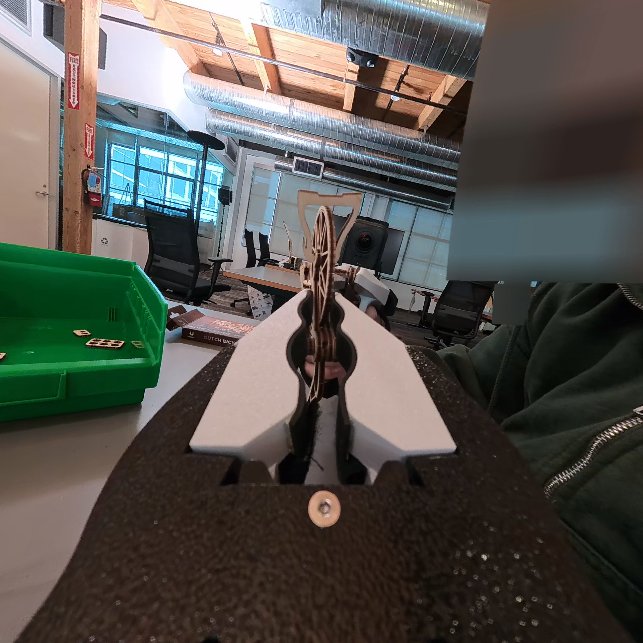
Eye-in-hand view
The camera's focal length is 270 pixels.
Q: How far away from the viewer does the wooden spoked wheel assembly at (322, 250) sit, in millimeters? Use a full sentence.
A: The camera sees the wooden spoked wheel assembly at (322, 250) at a depth of 132 millimeters.
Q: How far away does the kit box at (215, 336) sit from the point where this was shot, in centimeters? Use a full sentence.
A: The camera is separated from the kit box at (215, 336) by 44.4 centimeters.
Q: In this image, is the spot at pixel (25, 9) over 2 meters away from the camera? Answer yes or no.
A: yes
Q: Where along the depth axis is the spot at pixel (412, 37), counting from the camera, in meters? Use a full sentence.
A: The camera sees the spot at pixel (412, 37) at a depth of 2.035 meters.
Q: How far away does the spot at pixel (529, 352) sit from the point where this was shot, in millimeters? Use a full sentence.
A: From the viewpoint of this photo, the spot at pixel (529, 352) is 301 millimeters away.
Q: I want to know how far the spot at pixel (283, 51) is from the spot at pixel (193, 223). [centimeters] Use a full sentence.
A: The spot at pixel (193, 223) lies at a distance from the spot at pixel (283, 51) of about 357.5 centimeters.
